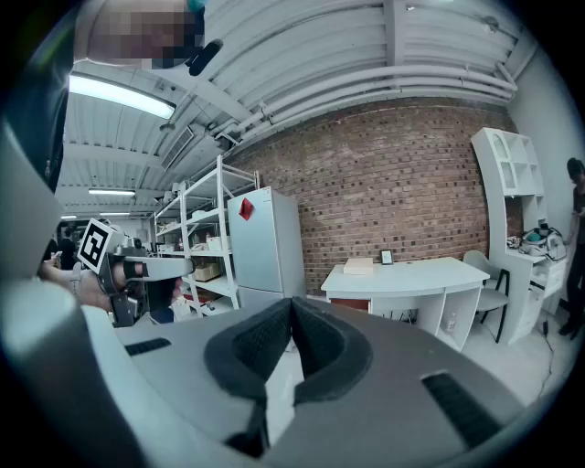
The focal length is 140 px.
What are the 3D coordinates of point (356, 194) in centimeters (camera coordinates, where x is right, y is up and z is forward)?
(64.3, 38.7, 129.6)

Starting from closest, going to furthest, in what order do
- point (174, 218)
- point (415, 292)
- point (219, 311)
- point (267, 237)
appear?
point (415, 292), point (267, 237), point (219, 311), point (174, 218)

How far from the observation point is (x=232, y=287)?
3.990ft

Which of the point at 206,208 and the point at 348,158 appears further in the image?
the point at 206,208

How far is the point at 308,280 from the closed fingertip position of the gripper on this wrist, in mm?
1560

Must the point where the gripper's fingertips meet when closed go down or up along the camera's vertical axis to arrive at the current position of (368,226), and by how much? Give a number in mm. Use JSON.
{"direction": "up", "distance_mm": 116}

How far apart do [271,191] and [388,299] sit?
1479 mm

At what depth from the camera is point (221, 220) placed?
120.1 centimetres

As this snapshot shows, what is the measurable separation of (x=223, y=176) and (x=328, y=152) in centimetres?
119.2

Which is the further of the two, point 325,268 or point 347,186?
point 325,268

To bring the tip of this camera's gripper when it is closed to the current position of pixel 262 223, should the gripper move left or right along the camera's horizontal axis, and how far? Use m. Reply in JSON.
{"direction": "left", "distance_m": 0.223}

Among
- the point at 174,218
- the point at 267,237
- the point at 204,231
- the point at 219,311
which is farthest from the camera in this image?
the point at 174,218

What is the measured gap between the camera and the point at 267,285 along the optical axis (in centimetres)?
107.8

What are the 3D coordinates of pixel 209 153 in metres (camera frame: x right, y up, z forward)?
(-1.308, 1.261, 1.821)

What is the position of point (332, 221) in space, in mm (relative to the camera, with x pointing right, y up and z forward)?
(421, 115, 1419)

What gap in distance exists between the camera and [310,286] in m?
1.563

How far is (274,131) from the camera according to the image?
1.632 meters

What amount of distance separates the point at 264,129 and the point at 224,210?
1.154m

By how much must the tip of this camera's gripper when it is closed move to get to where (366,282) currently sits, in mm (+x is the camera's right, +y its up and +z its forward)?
(528, -303, 770)

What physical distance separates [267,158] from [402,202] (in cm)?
168.8

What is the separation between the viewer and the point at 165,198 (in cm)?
210.0

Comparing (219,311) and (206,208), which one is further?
(206,208)

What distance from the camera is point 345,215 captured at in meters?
1.354

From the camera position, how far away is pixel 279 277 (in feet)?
3.369

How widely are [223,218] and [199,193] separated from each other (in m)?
0.943

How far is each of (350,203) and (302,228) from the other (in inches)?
23.31

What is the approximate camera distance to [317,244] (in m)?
1.502
